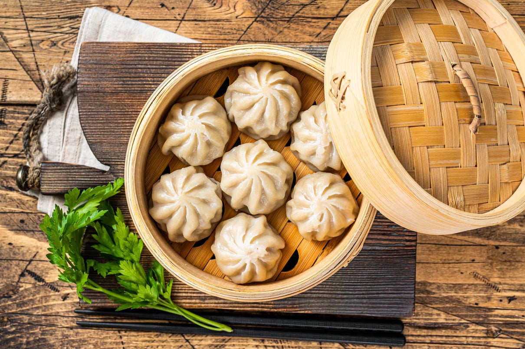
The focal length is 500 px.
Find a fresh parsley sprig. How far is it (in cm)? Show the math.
Pixel: (112, 251)
Endpoints: (55, 207), (230, 331)
Span in the image = sqrt((230 - 55)^2 + (331 - 207)^2) = 214 px
True span: about 14.2 cm
Distance = focal length * true span / span in the image = 500 * 14.2 / 214 = 33.2 cm
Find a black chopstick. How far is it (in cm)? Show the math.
Pixel: (263, 331)
Endpoints: (77, 324), (405, 339)
Span in the image = sqrt((405 - 77)^2 + (339 - 324)^2) = 328 px
True span: about 23.9 cm
Distance = focal length * true span / span in the image = 500 * 23.9 / 328 = 36.4 cm
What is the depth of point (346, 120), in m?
0.27
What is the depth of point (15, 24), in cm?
39.8
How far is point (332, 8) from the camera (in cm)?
39.8
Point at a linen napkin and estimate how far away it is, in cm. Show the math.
Pixel: (67, 119)
Endpoints: (37, 207), (125, 18)
Span in the image = sqrt((125 - 37)^2 + (207 - 18)^2) = 208 px
True span: about 16.1 cm
Distance = focal length * true span / span in the image = 500 * 16.1 / 208 = 38.7 cm
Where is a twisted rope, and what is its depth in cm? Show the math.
Pixel: (37, 122)
Endpoints: (20, 189), (61, 63)
Span in the image = sqrt((61 - 20)^2 + (189 - 63)^2) = 133 px
True span: about 10.0 cm
Distance = focal length * true span / span in the image = 500 * 10.0 / 133 = 37.6 cm
